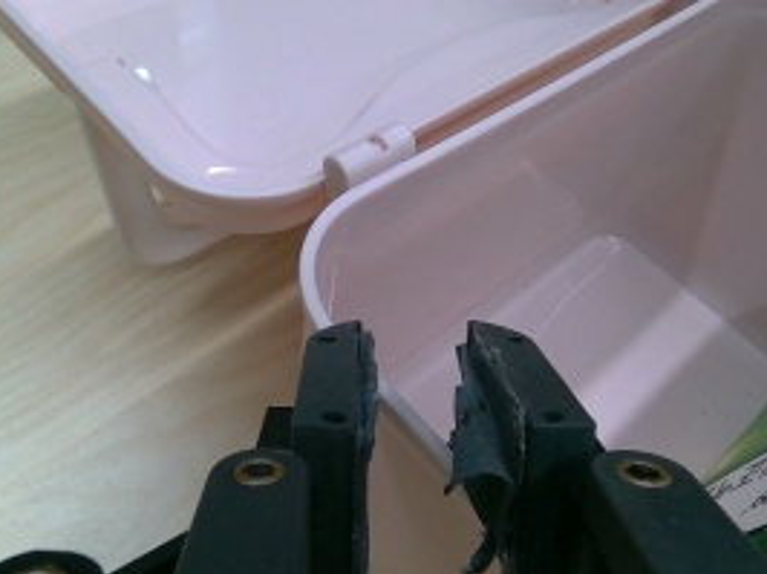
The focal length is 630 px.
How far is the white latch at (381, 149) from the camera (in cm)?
13.5
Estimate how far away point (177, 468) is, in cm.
22.3
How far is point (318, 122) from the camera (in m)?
0.179
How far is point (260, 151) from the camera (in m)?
0.169
